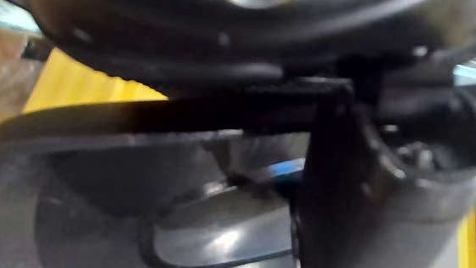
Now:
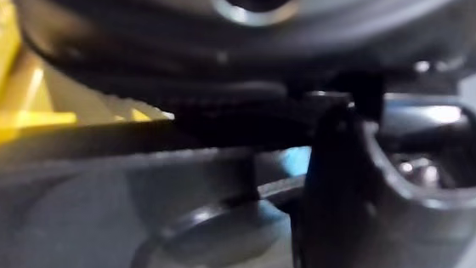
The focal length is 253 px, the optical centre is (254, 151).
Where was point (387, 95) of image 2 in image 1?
moved
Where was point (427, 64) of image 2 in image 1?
moved
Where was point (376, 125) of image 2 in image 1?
moved
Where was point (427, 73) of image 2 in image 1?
moved
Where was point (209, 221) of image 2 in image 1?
on the gripper
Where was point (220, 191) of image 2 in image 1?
on the gripper
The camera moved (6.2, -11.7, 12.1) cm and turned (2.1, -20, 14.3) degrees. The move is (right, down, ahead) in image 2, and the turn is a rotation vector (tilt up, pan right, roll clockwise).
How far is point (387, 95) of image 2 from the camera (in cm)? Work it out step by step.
Same point in image 1: it moved, so can't triangulate
Estimated depth ≈ 4.3 cm
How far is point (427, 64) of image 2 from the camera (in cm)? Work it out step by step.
Same point in image 1: it moved, so can't triangulate
Estimated depth ≈ 4.3 cm
